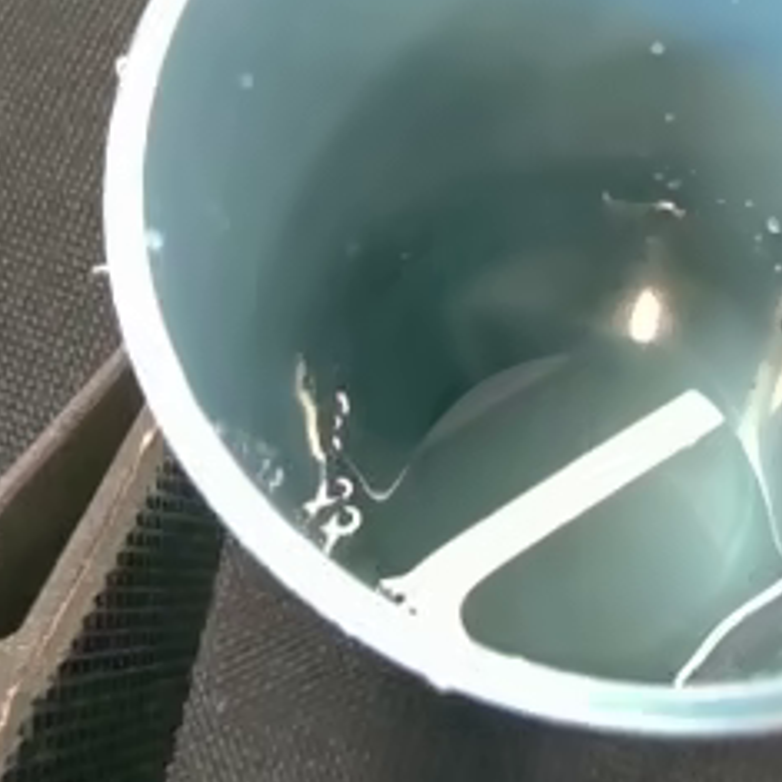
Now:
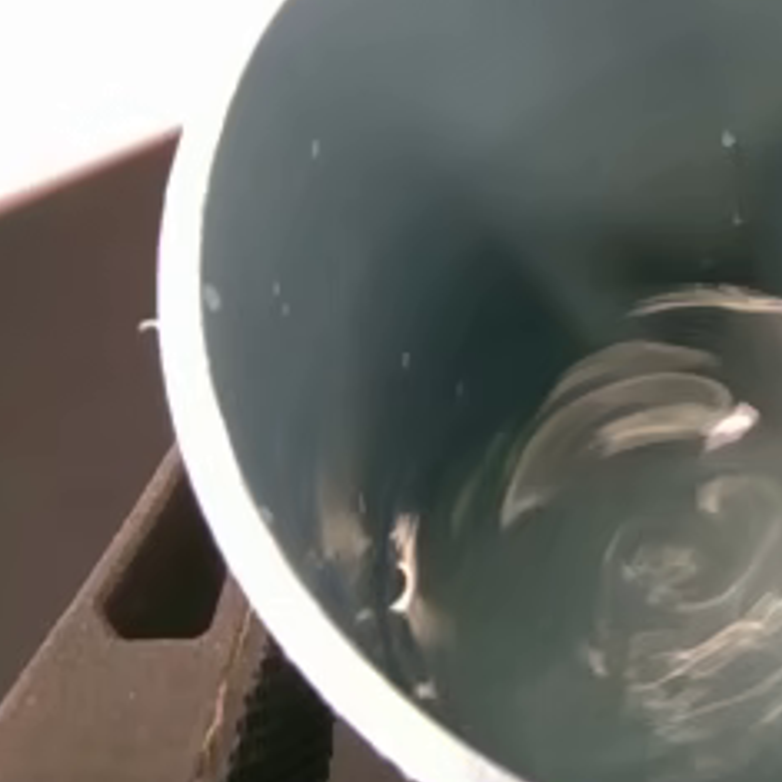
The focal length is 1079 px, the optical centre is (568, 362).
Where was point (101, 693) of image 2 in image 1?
on the gripper
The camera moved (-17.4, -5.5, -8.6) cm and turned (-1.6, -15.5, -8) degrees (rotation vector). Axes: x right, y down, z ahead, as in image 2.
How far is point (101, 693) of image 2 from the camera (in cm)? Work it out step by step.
Match in image 1: it moves with the camera, so can't triangulate
Depth: about 7.5 cm
